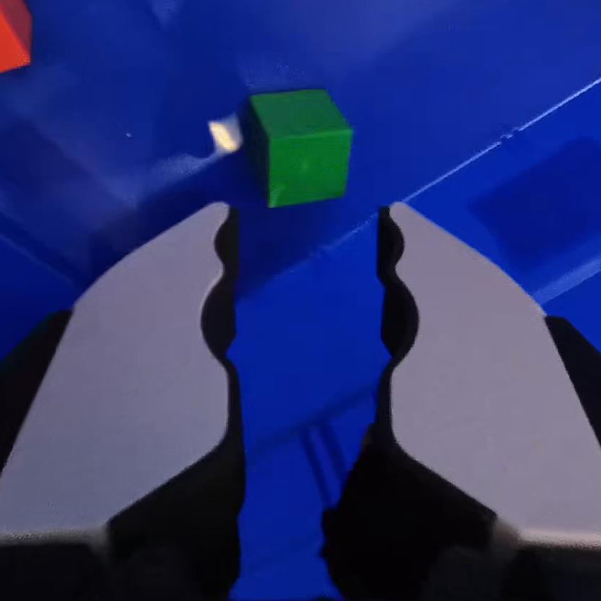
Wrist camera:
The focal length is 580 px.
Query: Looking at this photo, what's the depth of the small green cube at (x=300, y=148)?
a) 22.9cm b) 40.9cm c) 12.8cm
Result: c
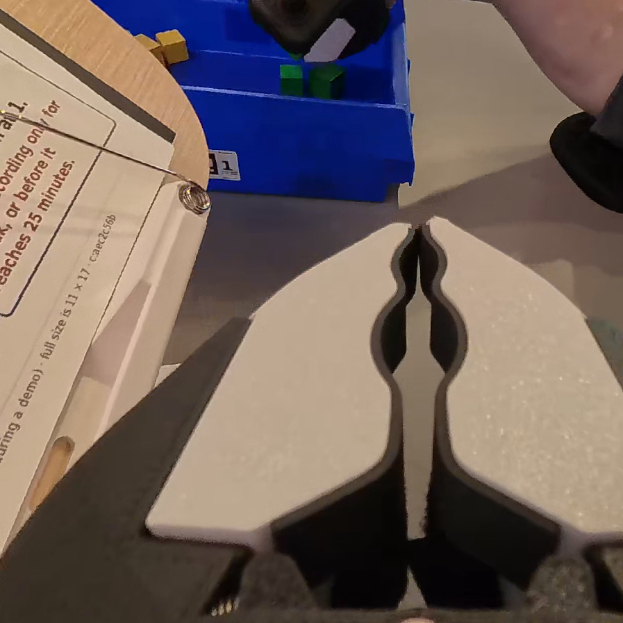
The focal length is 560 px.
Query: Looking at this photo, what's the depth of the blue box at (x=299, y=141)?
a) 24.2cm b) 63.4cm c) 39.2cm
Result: c
